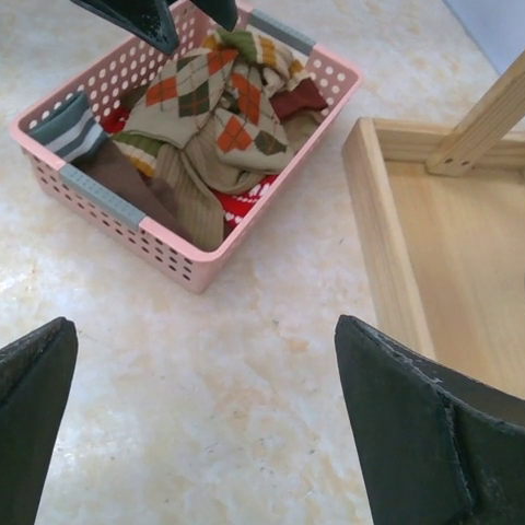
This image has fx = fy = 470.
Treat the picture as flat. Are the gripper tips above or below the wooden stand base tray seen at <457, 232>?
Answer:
In the picture, the gripper tips are below the wooden stand base tray seen at <457, 232>.
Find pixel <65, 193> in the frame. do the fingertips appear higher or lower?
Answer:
The fingertips are lower in the frame.
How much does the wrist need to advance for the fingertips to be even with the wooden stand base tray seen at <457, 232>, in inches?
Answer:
10.6 inches along the approach axis.
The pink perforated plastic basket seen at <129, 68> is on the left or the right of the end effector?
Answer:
For the pink perforated plastic basket seen at <129, 68>, it's left.
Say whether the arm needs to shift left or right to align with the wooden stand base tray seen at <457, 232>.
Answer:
The wooden stand base tray seen at <457, 232>? right.
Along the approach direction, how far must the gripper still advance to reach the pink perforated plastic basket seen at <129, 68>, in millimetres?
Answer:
377 millimetres more.
